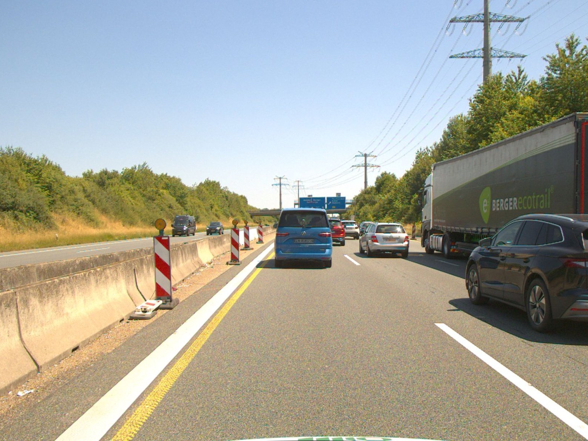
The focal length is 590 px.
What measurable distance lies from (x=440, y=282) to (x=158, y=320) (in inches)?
316

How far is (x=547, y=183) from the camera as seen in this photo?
1495 cm

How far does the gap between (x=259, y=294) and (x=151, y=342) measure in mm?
4947

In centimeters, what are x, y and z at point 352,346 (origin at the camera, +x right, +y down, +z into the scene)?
(74, 149, 738)

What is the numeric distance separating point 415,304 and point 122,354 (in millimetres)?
5768

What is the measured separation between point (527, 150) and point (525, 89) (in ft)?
161

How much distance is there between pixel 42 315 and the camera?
20.8ft

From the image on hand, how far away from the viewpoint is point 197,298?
11532 mm

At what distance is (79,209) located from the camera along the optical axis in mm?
72568

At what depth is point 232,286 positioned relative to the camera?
45.0 feet

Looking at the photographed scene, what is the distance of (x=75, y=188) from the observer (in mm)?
74039

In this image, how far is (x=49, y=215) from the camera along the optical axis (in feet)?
195

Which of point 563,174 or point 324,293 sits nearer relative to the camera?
point 324,293

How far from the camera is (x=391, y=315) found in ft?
31.7

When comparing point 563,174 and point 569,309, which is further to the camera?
point 563,174

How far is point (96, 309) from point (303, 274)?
9.12 metres

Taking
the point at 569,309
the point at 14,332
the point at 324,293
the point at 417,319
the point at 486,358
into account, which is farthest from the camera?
the point at 324,293

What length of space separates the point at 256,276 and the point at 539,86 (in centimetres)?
4609

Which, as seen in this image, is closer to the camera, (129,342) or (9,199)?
(129,342)

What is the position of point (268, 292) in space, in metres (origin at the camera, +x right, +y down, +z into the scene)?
(-0.53, 1.43, 12.38)

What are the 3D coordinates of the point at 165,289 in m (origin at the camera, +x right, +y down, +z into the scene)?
(-2.26, 1.16, 10.54)

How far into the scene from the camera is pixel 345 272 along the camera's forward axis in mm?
17361

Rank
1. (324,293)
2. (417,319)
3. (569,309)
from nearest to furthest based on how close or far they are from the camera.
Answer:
(569,309), (417,319), (324,293)
